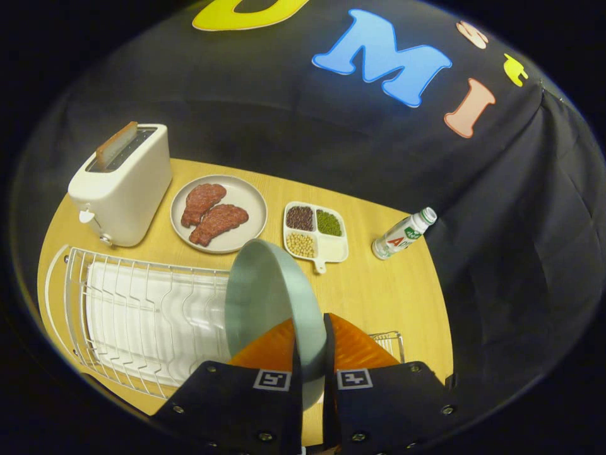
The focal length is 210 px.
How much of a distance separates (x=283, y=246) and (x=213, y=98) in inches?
18.53

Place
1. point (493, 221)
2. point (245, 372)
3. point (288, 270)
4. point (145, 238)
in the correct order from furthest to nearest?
1. point (493, 221)
2. point (145, 238)
3. point (288, 270)
4. point (245, 372)

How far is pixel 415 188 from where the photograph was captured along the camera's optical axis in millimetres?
760

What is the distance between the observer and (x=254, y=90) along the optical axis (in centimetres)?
39.8

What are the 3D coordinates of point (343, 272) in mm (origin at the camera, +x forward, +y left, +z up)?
(452, -90, -116)

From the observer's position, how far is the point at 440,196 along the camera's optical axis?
2.626 ft

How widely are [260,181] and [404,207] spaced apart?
0.675 meters

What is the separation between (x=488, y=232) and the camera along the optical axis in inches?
24.75

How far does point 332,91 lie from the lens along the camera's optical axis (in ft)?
1.382

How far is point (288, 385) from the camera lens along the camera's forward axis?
0.056 m

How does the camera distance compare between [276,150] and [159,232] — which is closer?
[159,232]

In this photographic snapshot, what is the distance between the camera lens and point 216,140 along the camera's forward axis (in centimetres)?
52.3

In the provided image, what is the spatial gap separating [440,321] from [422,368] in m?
0.578

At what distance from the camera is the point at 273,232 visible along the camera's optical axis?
1.454 feet

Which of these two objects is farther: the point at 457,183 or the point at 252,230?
the point at 457,183

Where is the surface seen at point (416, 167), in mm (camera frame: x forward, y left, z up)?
(659, -419, 265)

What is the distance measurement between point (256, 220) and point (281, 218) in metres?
0.065
